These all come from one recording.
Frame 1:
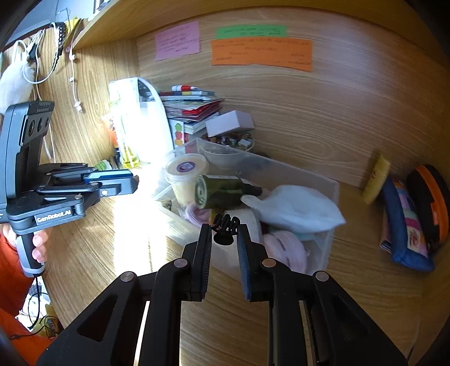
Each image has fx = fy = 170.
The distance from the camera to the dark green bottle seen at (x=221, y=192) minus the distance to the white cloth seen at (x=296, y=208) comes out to 4.0cm.
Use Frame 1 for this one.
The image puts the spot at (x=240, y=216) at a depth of 17.6cm.
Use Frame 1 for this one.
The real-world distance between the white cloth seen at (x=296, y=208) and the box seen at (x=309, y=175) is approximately 8.8cm.
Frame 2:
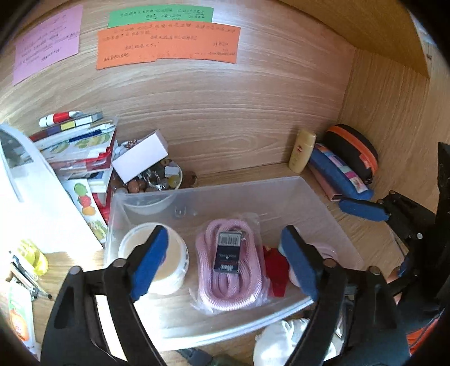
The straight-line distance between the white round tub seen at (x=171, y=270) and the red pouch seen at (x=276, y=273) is 12.0cm.
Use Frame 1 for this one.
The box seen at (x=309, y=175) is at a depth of 22.1cm.
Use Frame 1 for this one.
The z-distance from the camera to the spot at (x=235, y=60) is 28.3cm.
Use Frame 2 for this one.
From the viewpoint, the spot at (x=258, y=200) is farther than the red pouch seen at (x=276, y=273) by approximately 6.7cm.
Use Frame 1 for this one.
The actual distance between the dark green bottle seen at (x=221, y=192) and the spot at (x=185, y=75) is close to 33.0cm.
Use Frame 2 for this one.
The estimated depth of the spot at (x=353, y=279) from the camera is 6.0cm.
